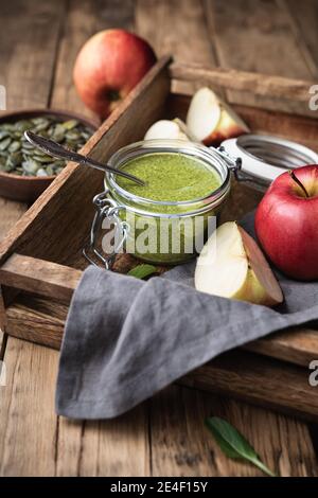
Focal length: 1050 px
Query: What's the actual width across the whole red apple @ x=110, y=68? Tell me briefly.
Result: roughly 80 millimetres
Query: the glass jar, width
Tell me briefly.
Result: Just about 93 millimetres.
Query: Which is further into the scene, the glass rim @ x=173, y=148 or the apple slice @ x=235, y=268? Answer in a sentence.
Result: The glass rim is farther.
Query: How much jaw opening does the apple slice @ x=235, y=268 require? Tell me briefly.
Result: The apple slice @ x=235, y=268: about 46 millimetres.
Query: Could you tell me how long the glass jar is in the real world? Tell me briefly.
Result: 131 millimetres, roughly.
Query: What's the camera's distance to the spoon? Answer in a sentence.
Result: I'd estimate 769 millimetres.
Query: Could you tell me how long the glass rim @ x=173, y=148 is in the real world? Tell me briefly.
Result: Estimated 95 millimetres.
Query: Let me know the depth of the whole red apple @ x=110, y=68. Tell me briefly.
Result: Estimated at 996 millimetres.
